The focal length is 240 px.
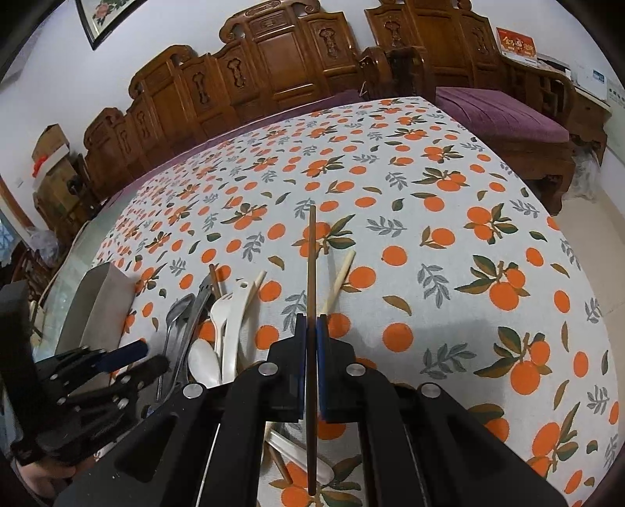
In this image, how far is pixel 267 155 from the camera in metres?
0.40

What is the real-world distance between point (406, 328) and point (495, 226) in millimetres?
135

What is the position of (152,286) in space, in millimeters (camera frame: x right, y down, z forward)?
(-207, 31, 265)

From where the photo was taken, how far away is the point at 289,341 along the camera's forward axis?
0.314 feet

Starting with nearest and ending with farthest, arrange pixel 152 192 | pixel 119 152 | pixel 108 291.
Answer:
pixel 108 291, pixel 152 192, pixel 119 152

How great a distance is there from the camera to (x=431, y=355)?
135 mm

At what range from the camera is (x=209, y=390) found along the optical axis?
6.8 centimetres

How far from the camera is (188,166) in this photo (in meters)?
0.53

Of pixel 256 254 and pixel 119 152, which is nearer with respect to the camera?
pixel 256 254

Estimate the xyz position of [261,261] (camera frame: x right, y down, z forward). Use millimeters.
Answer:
(-49, -1, 232)

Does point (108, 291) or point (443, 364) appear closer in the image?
point (443, 364)

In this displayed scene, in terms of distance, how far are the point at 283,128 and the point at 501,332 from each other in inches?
20.94

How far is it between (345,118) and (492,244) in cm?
38.3

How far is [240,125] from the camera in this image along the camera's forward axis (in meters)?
1.06

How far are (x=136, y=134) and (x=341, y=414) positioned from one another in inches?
70.10

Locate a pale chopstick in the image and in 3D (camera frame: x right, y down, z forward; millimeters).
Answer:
(340,279), at (23, 13, 191)

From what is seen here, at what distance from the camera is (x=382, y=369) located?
0.14 m

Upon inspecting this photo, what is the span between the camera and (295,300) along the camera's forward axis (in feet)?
0.63

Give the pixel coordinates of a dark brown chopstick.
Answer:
(311, 254)
